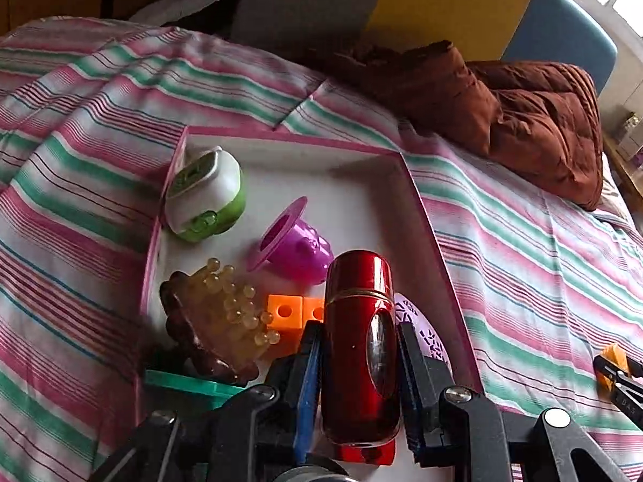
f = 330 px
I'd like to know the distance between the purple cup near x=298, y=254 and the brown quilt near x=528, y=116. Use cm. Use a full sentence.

Going straight from the purple cup near x=298, y=254 to the brown quilt near x=528, y=116 covers 43.6 cm.

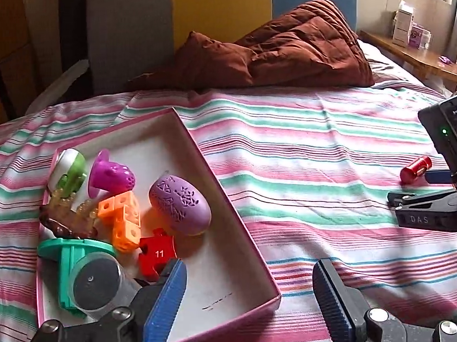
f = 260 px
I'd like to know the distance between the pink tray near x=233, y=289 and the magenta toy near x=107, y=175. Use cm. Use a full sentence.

Going straight from the pink tray near x=233, y=289 to the magenta toy near x=107, y=175 covers 16.9 cm.

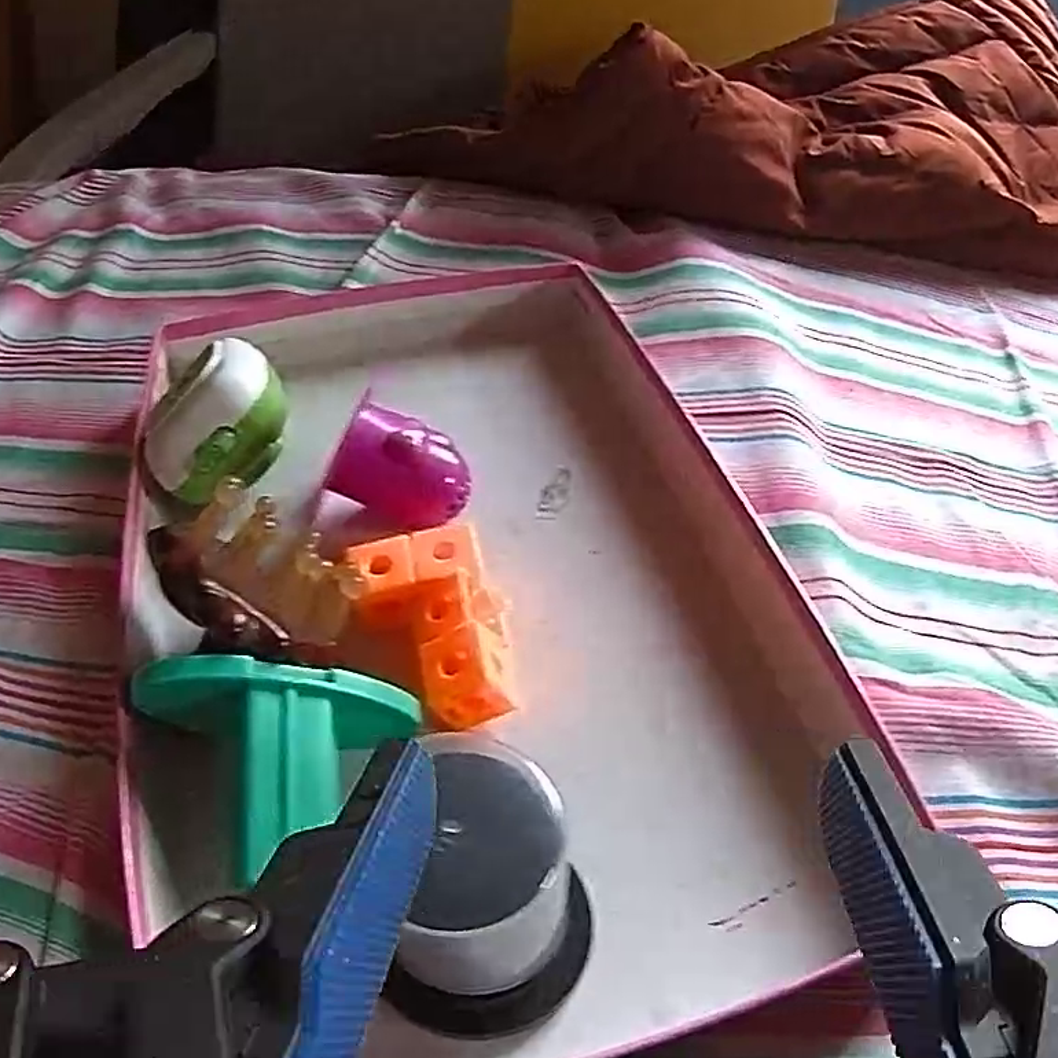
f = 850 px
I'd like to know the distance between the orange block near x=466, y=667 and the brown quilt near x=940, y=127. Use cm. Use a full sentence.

Going straight from the orange block near x=466, y=667 to the brown quilt near x=940, y=127 covers 48.5 cm.

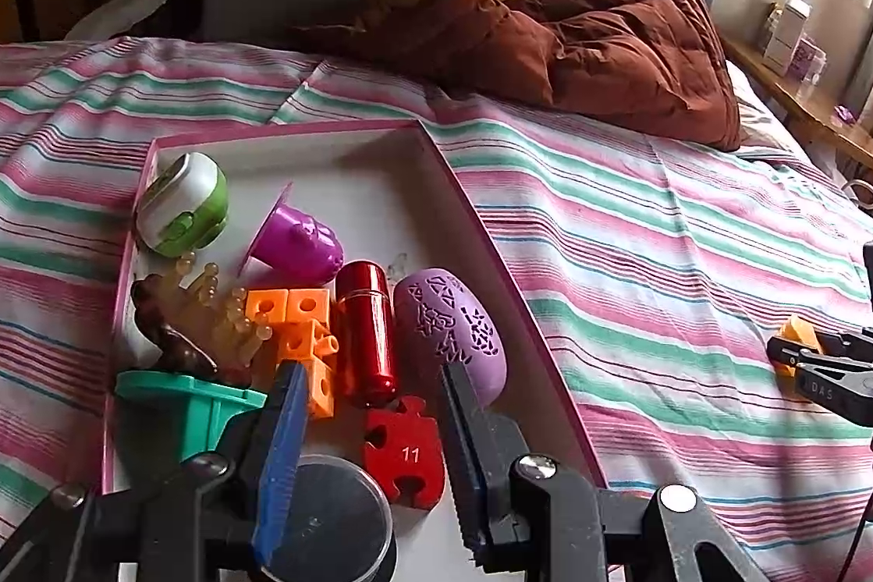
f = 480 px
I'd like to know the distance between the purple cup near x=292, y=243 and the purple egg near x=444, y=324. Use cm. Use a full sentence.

Going straight from the purple cup near x=292, y=243 to the purple egg near x=444, y=324 covers 8.1 cm.

